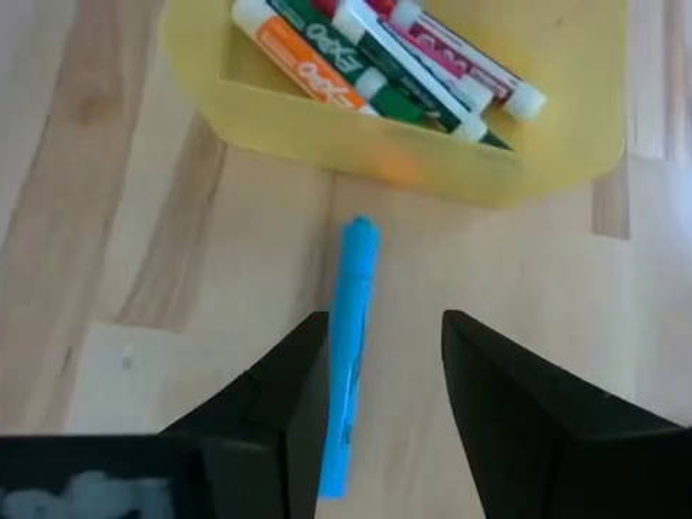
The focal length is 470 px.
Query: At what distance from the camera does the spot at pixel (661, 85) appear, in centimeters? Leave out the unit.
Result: 28.0
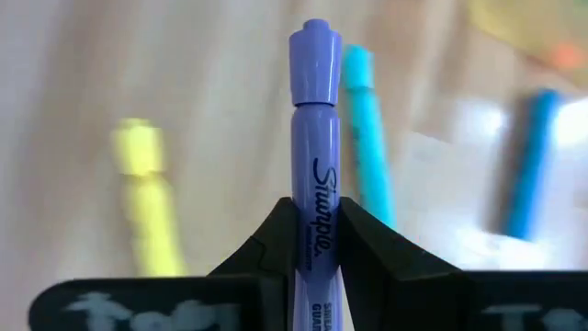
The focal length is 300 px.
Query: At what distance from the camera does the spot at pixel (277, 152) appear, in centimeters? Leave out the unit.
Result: 18.4
